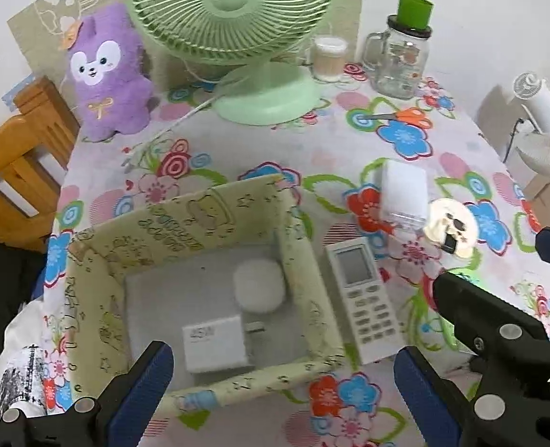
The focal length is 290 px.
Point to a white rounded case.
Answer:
(258,285)

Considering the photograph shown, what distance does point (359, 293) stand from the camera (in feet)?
0.853

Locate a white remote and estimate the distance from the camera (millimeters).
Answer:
(367, 298), 257 millimeters

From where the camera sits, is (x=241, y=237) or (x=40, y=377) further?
(x=40, y=377)

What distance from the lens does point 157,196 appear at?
1.171ft

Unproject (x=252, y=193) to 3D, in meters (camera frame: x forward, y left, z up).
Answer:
(0.239, 0.019, 0.025)

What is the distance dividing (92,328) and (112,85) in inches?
13.64

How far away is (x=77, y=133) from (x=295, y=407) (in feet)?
1.907

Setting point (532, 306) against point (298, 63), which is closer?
point (532, 306)

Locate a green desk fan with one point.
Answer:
(232, 6)

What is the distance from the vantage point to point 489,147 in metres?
0.393

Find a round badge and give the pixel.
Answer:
[452,226]

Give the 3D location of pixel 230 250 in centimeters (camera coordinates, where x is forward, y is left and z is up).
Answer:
(30.1, 4.6, -2.8)

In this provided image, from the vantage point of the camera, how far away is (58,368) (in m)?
0.242

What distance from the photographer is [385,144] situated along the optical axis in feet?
1.268

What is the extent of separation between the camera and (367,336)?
0.782 feet

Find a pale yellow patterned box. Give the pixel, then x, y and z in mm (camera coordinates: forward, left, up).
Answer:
(288,235), at (219, -10, -9)

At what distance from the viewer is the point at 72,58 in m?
0.321

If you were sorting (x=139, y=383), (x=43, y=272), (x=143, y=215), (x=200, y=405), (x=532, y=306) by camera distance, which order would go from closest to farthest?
(x=139, y=383) < (x=200, y=405) < (x=143, y=215) < (x=532, y=306) < (x=43, y=272)

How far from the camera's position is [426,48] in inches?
14.19

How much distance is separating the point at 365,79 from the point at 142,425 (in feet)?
1.861

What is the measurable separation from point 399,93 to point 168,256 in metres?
0.436

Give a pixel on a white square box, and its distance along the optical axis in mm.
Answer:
(404, 190), 308 mm
